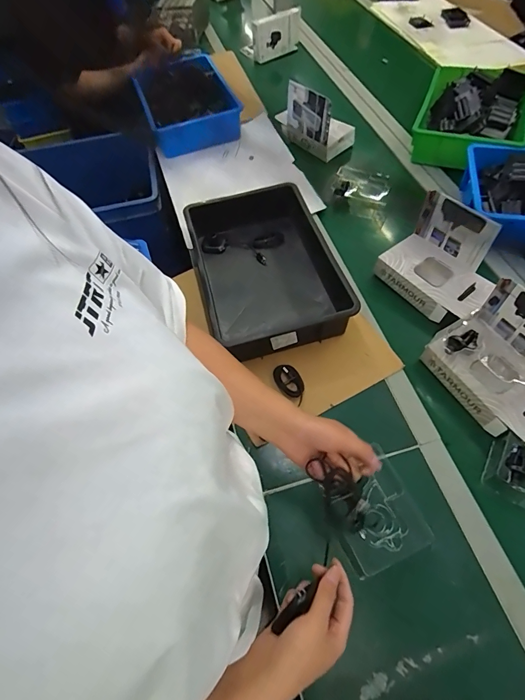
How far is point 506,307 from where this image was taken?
2.090 ft

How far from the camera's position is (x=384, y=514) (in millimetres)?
557

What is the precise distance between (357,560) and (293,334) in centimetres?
38.5

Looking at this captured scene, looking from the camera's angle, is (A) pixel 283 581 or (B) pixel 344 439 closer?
(B) pixel 344 439

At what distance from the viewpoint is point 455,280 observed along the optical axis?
0.76 metres

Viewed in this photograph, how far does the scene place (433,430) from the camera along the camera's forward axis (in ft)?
2.11

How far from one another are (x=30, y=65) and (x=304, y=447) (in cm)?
159.4

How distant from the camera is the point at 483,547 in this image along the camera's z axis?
1.809 feet

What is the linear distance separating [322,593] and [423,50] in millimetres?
1806

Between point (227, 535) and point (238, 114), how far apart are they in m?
1.19

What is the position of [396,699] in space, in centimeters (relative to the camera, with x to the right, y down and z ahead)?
(17.0, 44.6, 47.0)

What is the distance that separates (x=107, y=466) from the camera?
0.671 ft

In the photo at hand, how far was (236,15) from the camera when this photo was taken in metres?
1.89

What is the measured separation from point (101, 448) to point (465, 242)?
0.79 meters

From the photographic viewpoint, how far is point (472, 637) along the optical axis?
1.629 ft

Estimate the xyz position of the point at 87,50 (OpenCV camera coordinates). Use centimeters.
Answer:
(-62.2, -106.3, 130.9)

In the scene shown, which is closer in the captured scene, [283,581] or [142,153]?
[283,581]

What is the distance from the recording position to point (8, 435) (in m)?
0.18

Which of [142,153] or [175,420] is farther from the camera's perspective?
[142,153]

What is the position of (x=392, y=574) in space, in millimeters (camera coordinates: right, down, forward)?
(191, 330, 543)

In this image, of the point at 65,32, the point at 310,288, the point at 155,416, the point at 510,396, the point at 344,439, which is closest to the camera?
the point at 155,416

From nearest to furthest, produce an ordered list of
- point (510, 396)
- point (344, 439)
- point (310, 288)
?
point (344, 439), point (510, 396), point (310, 288)

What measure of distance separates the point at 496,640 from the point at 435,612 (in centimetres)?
7.8
